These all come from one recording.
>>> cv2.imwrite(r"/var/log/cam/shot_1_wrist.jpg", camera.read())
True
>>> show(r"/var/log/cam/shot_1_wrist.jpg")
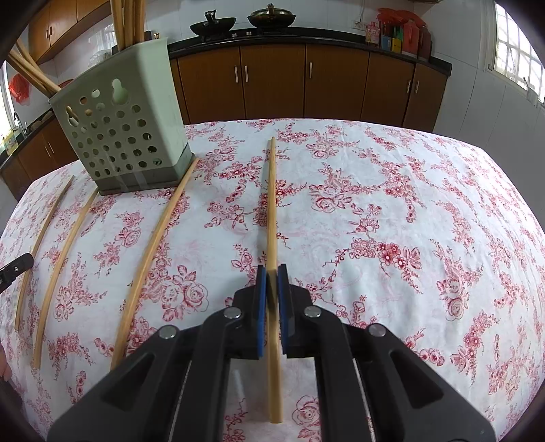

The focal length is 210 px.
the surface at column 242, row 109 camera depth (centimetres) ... 117.0
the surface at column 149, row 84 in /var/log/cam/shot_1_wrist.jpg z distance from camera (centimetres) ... 11.2
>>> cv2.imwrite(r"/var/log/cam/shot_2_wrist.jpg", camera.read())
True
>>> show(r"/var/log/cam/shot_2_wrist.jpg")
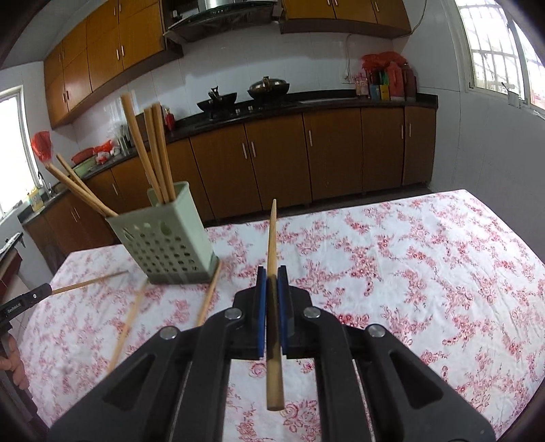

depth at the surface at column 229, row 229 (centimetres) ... 40.3
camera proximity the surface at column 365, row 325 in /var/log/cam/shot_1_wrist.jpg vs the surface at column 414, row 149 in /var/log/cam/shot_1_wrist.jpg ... surface at column 365, row 325 in /var/log/cam/shot_1_wrist.jpg
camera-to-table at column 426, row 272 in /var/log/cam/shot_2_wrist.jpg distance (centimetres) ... 23.3
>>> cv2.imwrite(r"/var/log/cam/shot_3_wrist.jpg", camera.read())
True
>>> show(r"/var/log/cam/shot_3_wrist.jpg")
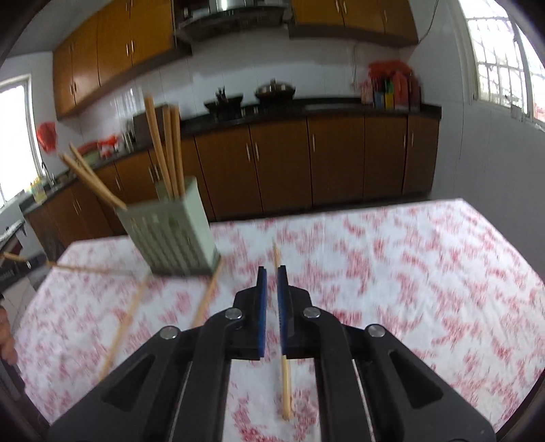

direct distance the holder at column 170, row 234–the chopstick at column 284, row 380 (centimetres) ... 23.4
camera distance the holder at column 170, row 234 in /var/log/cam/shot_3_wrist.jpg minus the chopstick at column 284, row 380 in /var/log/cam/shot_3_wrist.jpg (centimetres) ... 9.9
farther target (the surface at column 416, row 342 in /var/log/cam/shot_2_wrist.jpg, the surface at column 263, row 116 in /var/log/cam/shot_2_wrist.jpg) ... surface at column 263, row 116 in /var/log/cam/shot_2_wrist.jpg
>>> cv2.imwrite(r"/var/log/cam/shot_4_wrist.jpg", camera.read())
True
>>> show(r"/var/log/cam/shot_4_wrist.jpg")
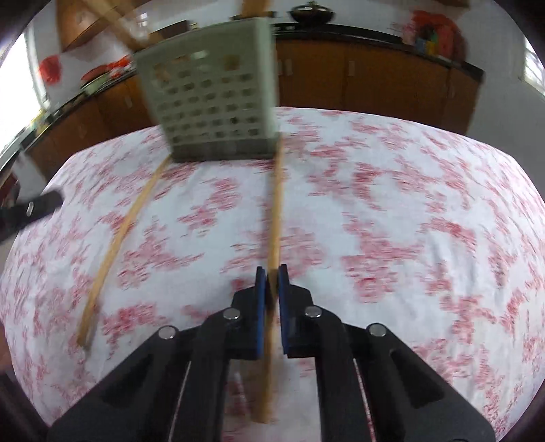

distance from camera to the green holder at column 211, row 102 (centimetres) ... 16.4
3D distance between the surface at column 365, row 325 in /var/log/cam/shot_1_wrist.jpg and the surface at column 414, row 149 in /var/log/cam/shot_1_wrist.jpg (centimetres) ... 26.4
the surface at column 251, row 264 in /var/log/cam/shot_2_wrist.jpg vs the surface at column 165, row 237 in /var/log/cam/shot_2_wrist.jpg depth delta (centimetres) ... 7.2
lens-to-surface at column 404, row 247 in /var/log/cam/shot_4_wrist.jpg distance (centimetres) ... 13.3
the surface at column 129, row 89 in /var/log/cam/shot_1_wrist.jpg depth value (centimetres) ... 10.7
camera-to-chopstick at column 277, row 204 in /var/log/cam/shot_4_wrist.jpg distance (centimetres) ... 16.5
